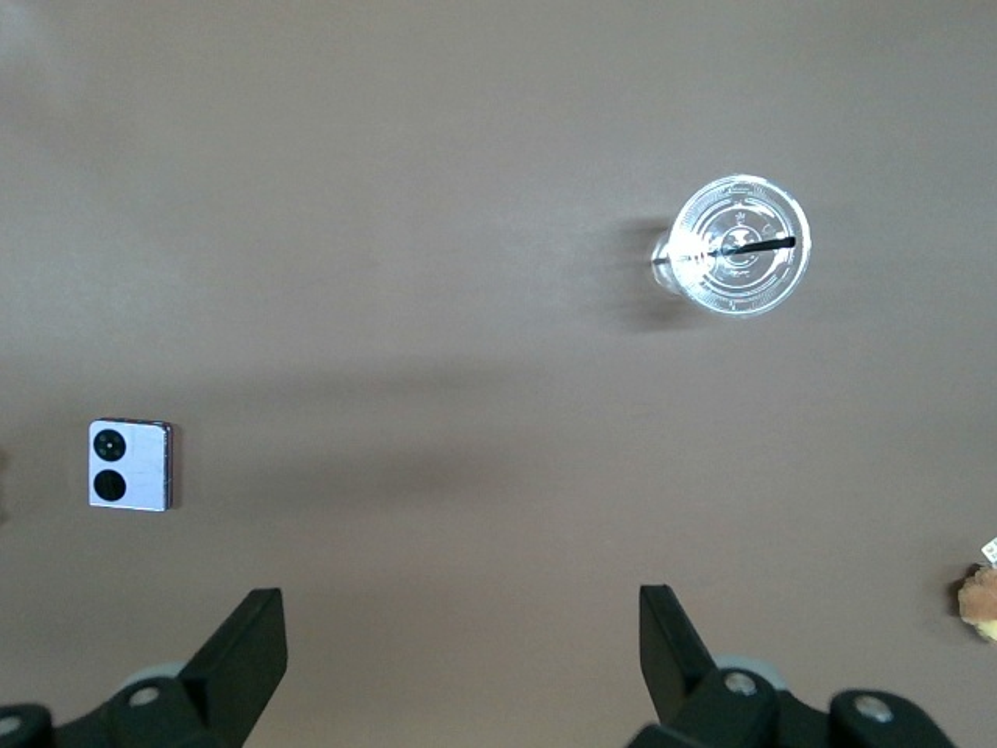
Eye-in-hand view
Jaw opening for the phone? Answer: around 7.9cm
